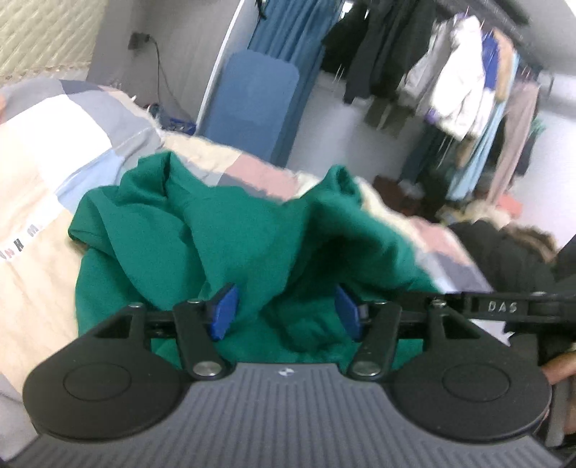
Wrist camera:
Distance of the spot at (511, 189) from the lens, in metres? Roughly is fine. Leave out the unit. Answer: 1.71
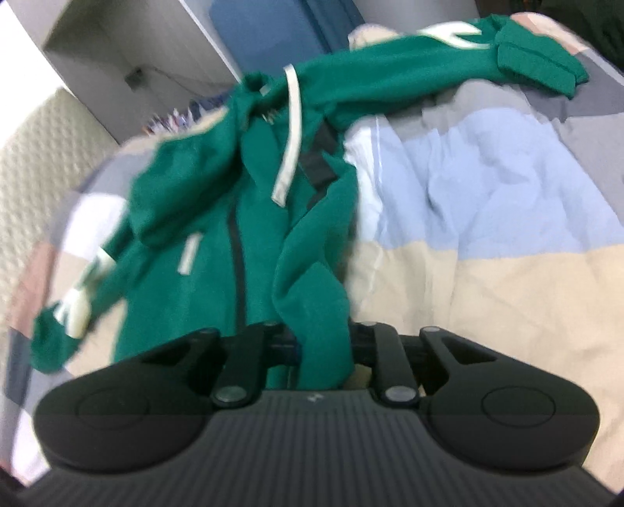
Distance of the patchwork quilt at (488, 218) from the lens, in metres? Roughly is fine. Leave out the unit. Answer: 0.20
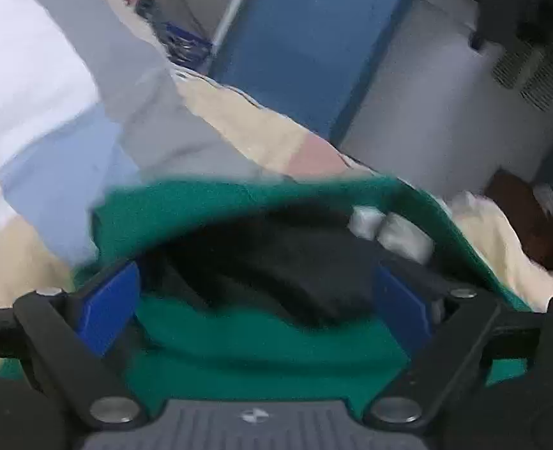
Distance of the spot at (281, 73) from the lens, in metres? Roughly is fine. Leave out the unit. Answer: 1.42
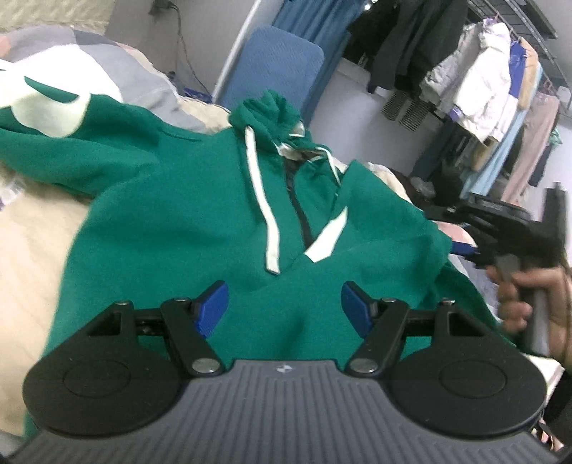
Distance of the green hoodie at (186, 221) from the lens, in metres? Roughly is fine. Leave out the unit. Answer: 0.23
